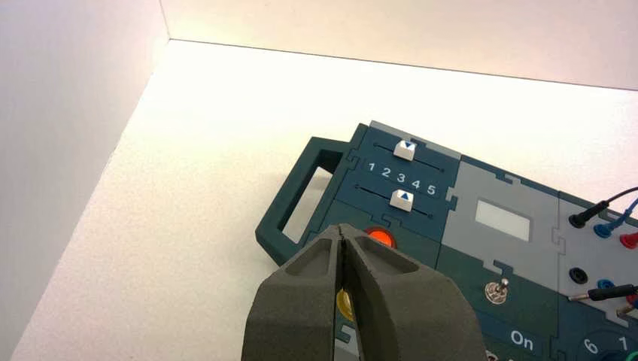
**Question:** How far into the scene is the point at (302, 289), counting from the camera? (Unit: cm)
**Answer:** ~8.0 centimeters

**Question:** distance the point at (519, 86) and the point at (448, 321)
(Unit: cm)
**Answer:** ~55.8 centimeters

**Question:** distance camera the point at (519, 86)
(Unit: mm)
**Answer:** ~511 millimeters

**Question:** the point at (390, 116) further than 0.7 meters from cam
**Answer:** no

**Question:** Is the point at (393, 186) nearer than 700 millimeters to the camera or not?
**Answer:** yes

